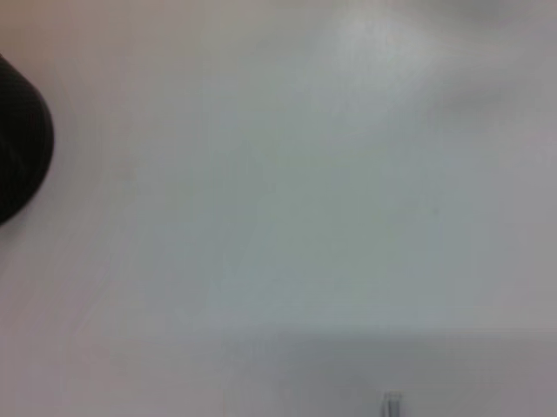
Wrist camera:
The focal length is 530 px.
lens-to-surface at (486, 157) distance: 205 mm
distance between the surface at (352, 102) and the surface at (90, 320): 133 mm
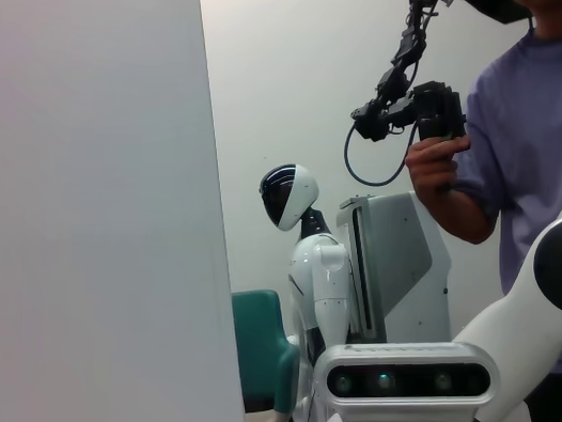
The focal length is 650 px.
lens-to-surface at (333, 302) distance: 1798 mm
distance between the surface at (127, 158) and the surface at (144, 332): 193 mm
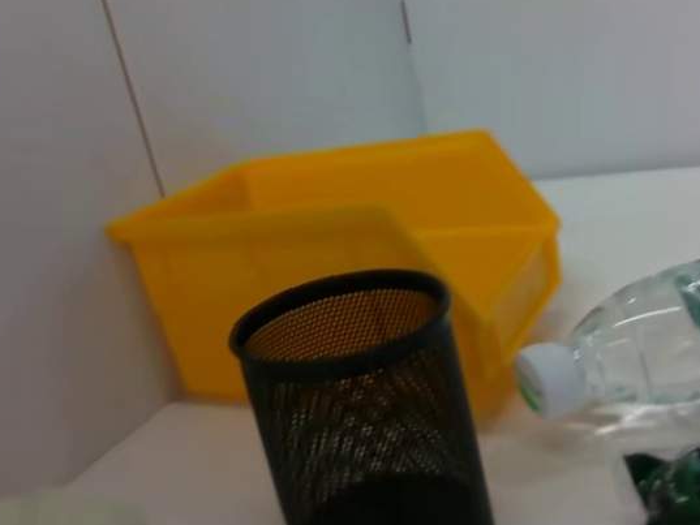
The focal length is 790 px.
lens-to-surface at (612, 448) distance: 347 mm
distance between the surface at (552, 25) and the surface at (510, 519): 535 mm
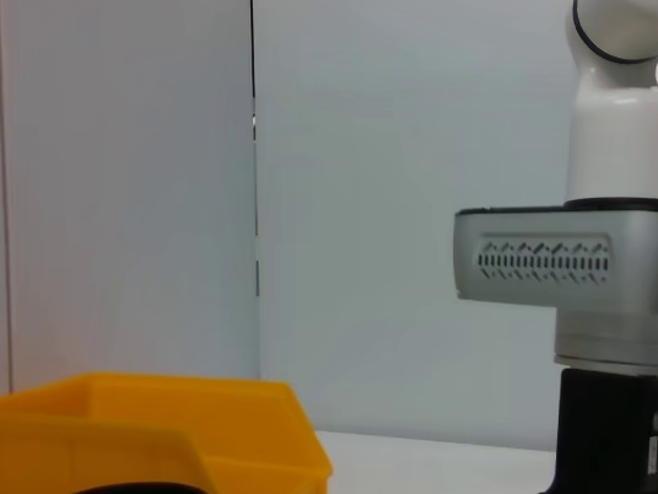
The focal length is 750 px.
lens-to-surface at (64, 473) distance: 459 mm
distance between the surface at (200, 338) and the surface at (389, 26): 402 mm
